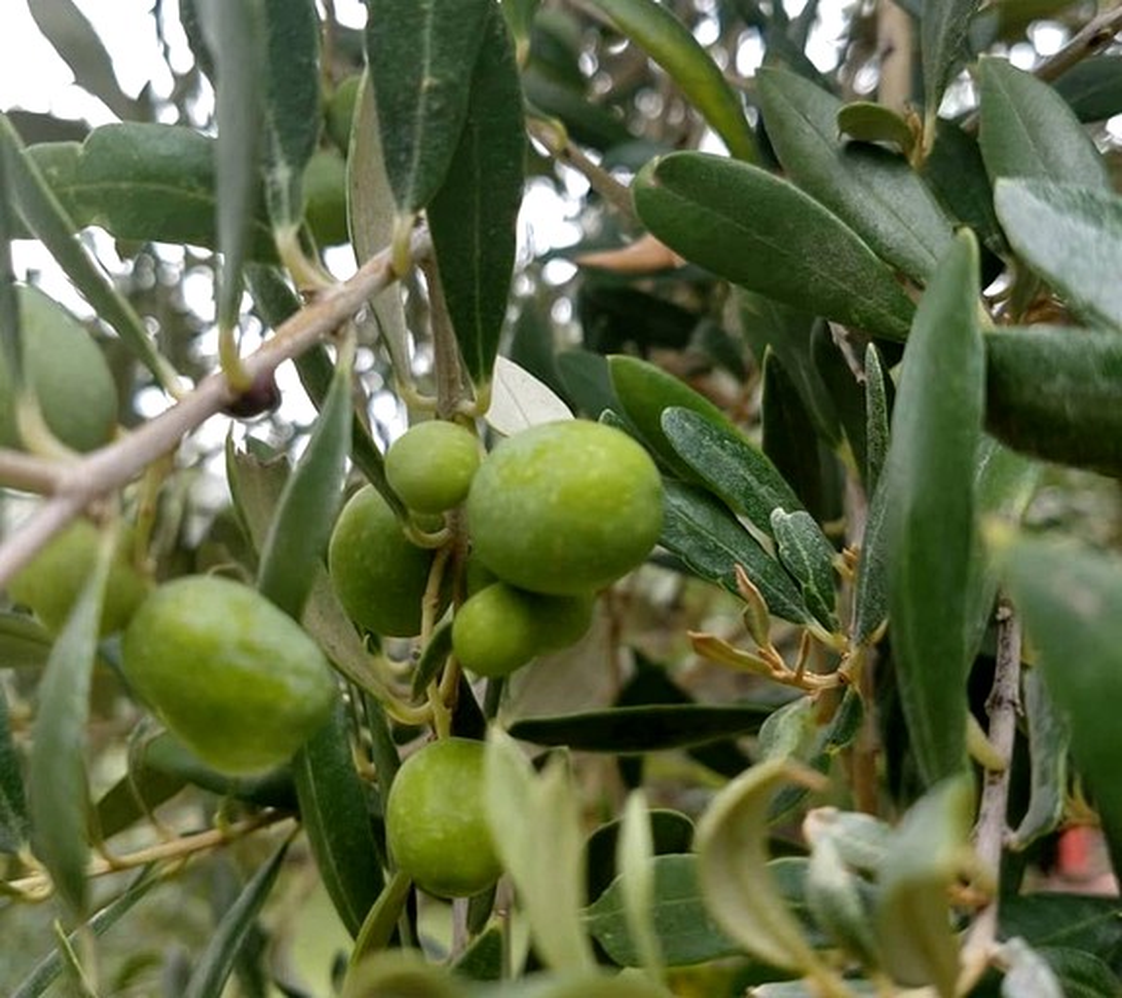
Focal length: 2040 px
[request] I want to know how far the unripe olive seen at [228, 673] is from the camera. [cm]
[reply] 20.8
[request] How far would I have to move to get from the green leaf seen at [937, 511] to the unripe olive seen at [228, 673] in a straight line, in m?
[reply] 0.073
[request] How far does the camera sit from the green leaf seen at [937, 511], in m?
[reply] 0.199
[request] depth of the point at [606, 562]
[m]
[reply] 0.237
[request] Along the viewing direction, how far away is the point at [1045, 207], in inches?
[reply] 8.6
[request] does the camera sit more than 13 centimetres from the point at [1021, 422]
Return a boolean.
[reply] true
